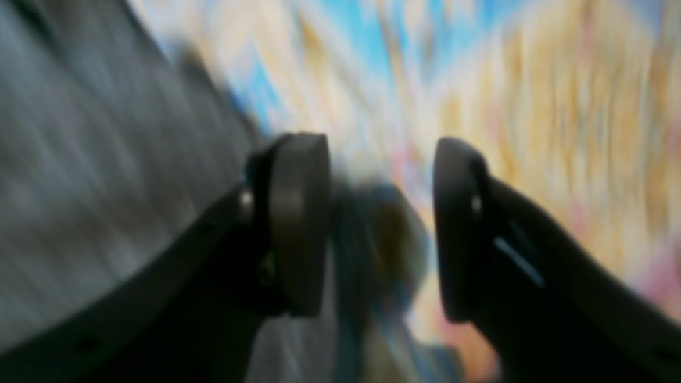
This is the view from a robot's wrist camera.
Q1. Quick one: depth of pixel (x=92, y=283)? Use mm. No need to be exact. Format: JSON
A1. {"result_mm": 162}

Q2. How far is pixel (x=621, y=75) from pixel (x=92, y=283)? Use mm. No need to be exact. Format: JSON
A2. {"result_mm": 205}

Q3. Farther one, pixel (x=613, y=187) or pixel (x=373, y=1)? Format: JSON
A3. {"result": "pixel (x=373, y=1)"}

